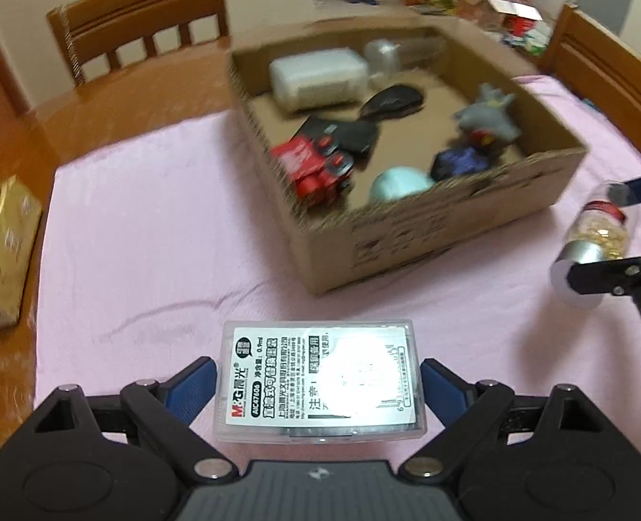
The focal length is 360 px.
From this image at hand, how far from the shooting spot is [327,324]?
0.494ft

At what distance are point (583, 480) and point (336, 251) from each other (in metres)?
0.17

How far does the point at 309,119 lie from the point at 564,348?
284 millimetres

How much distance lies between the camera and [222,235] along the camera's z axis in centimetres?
26.7

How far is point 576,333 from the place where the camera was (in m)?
0.22

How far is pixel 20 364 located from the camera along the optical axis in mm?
205

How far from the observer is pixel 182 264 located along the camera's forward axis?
25.3 centimetres

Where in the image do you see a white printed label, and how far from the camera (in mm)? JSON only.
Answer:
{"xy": [320, 380], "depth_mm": 136}

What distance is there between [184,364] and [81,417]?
0.495 feet

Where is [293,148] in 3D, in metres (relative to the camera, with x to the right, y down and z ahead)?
(-0.020, -0.081, 0.251)

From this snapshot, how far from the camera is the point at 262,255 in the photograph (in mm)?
257

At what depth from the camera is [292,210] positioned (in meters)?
0.18

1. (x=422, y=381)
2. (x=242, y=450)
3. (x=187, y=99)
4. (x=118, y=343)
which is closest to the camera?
(x=422, y=381)

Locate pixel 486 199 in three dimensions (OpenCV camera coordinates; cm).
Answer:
(11.0, -4.2, 21.8)

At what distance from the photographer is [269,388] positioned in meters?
0.13

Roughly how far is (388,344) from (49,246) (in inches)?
12.23

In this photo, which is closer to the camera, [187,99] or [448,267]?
[448,267]

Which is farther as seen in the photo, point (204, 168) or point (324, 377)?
point (204, 168)
